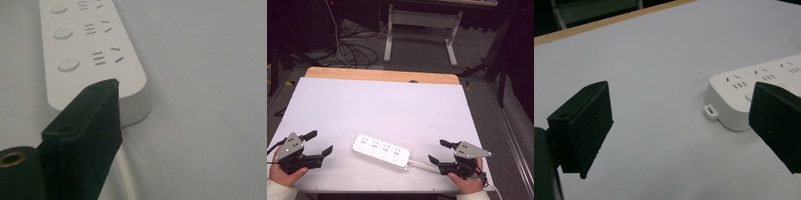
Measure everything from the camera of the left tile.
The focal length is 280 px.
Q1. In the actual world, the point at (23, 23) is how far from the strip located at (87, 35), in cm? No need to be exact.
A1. The straight-line distance between the point at (23, 23) and the strip located at (87, 35) is 11 cm.

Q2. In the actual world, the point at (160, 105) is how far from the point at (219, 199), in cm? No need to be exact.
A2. The straight-line distance between the point at (160, 105) and the point at (219, 199) is 9 cm.

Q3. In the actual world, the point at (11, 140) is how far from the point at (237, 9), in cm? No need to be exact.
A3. The straight-line distance between the point at (11, 140) and the point at (237, 9) is 27 cm.

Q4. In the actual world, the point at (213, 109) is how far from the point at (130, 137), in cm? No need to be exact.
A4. The straight-line distance between the point at (213, 109) and the point at (130, 137) is 7 cm.

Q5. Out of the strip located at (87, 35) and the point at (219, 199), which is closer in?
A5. Measured from the camera, the closer of the strip located at (87, 35) and the point at (219, 199) is the point at (219, 199).

